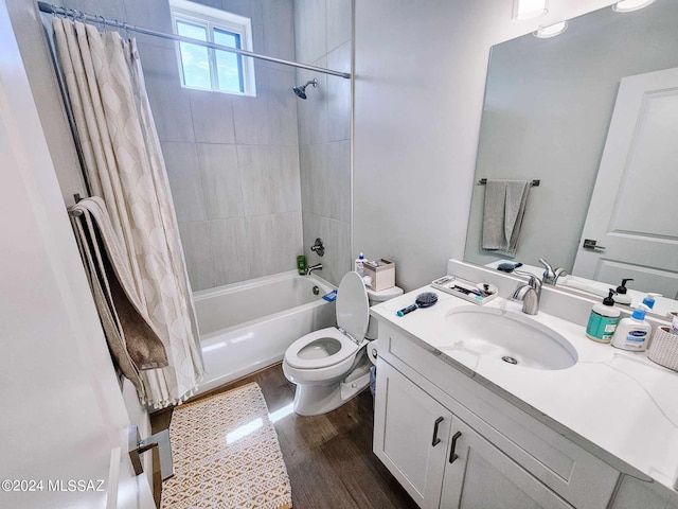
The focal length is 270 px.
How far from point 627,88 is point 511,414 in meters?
1.04

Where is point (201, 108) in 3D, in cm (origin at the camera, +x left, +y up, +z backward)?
(104, 111, -207)

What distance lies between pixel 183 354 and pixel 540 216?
71.3 inches

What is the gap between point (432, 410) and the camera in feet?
3.14

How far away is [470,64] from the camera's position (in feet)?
3.91

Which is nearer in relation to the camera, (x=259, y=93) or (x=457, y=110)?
(x=457, y=110)

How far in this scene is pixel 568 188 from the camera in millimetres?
1000

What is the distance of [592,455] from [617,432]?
7cm

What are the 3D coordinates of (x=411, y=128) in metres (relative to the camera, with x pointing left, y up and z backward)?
(-0.39, 0.68, -1.48)

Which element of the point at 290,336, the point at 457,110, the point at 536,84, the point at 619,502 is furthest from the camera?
the point at 290,336

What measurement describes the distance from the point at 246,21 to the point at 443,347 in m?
2.66

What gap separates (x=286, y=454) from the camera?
4.78ft

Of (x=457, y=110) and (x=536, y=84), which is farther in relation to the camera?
(x=457, y=110)

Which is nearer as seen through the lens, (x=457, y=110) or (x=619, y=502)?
(x=619, y=502)

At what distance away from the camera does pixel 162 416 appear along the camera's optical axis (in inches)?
66.6

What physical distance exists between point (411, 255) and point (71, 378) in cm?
150

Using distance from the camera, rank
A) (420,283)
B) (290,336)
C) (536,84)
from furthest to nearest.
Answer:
(290,336), (420,283), (536,84)

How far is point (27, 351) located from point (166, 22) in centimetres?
248

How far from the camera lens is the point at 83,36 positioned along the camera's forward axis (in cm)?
110

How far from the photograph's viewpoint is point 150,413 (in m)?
1.68

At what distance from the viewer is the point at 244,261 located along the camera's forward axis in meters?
2.52

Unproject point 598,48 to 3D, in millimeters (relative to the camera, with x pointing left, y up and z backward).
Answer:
(-843, 671, -889)

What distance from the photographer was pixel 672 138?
0.80 meters
